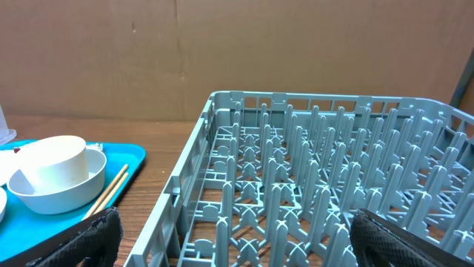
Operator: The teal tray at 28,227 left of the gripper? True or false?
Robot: true
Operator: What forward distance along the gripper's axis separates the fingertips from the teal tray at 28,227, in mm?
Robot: approximately 159 mm
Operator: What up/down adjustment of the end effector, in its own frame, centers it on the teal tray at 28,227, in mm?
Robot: down: 171 mm
